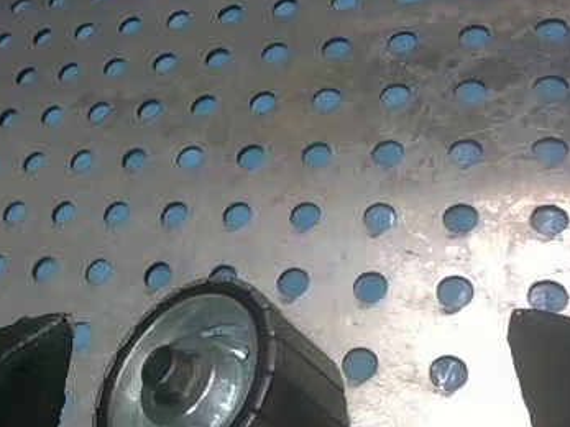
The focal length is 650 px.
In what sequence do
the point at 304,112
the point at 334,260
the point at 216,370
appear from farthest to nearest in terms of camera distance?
the point at 304,112
the point at 334,260
the point at 216,370

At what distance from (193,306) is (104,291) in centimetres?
4.1

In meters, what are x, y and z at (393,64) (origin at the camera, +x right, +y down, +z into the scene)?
(0.025, -0.034, 0.157)

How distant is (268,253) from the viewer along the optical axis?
0.140 metres

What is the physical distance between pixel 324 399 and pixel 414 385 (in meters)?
0.018

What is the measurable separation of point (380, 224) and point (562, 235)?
3.4 cm

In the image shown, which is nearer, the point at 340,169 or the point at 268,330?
the point at 268,330

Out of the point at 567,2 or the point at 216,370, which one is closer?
the point at 216,370

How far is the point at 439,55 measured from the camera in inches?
6.07

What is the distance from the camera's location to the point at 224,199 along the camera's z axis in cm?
15.1

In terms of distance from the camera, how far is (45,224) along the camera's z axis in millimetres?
163

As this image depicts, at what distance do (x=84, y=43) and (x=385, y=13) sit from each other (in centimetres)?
8.9

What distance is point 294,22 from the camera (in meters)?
0.172

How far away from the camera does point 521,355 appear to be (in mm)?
104

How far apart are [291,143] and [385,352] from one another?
0.055m

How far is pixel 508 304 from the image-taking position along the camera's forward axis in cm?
12.2

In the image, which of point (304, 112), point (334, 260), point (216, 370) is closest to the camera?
point (216, 370)

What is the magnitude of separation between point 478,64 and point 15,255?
12.0cm

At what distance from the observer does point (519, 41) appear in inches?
5.90

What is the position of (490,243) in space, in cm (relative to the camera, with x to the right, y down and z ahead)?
(3.9, 0.6, 12.9)

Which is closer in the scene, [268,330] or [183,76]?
[268,330]

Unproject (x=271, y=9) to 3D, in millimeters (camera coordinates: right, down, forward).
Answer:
(-4, -54, 177)

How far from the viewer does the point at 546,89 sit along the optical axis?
0.142 meters
